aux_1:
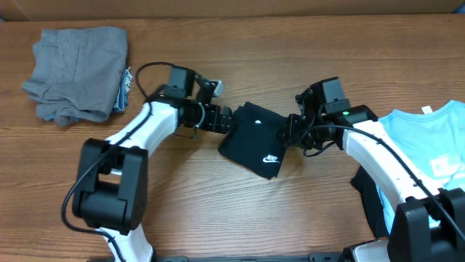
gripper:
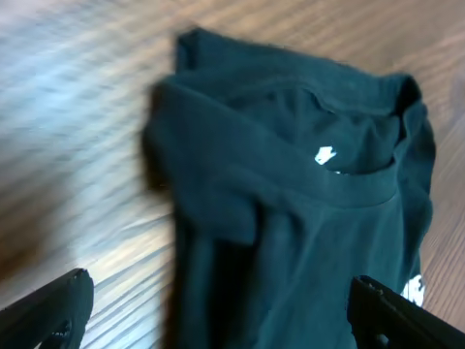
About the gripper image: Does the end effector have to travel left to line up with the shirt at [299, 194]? No.
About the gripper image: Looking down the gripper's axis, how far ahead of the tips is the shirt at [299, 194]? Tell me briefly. Close to 2.4 inches.
